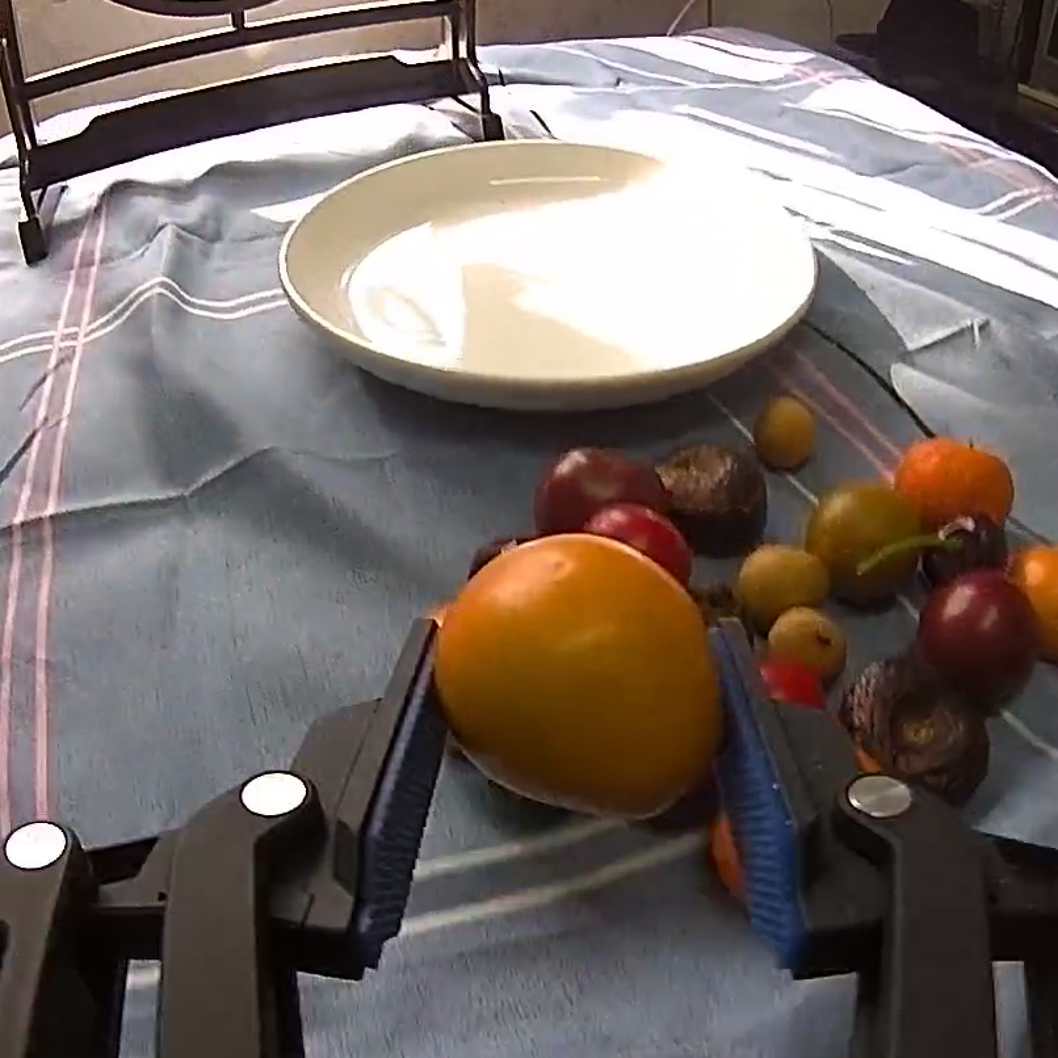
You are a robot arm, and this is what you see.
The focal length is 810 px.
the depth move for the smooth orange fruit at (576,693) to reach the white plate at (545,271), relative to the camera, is farther
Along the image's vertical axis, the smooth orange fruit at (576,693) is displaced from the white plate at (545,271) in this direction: down.
